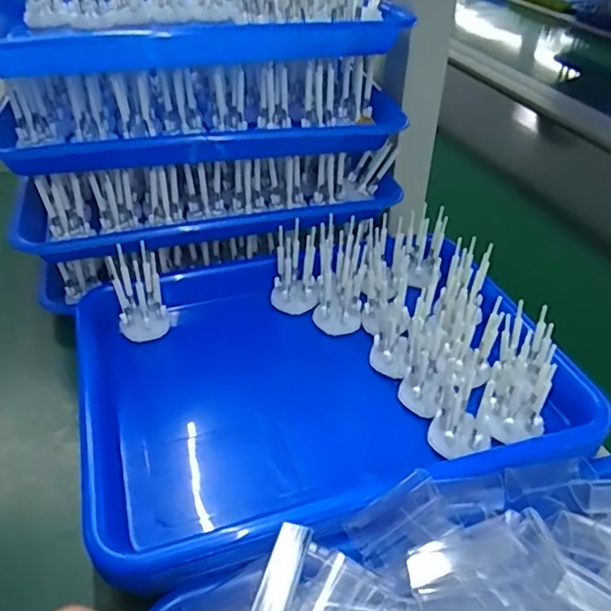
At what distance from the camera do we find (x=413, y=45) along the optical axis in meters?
0.487

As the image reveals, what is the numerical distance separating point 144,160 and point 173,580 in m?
0.294

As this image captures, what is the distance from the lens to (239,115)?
1.553 feet

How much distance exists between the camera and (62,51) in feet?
1.249

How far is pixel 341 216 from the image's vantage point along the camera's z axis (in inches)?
18.90

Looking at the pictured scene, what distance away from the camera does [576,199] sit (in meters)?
2.019

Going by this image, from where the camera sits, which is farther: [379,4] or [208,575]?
[379,4]

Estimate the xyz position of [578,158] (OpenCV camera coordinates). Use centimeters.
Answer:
(91.0, -48.8, 191.8)

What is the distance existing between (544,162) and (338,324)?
1921 mm

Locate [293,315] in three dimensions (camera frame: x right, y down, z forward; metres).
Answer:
(-0.010, 0.009, 0.486)

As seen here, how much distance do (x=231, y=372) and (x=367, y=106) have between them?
260 millimetres

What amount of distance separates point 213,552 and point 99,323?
23.1 centimetres

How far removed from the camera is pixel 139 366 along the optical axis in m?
0.488

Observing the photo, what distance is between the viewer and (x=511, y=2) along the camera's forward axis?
5.501 ft

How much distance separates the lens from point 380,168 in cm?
52.0

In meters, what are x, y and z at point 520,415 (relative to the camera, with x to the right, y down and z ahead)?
(0.142, 0.072, 0.379)

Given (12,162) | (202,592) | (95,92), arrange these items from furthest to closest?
(95,92) → (12,162) → (202,592)

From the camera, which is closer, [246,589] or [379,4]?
[246,589]

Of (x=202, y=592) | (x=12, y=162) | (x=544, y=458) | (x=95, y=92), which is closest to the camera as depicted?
(x=202, y=592)

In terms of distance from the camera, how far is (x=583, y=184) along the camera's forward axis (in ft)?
6.474

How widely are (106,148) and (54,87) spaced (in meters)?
0.123

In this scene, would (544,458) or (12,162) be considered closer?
(544,458)

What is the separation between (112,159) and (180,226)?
71mm
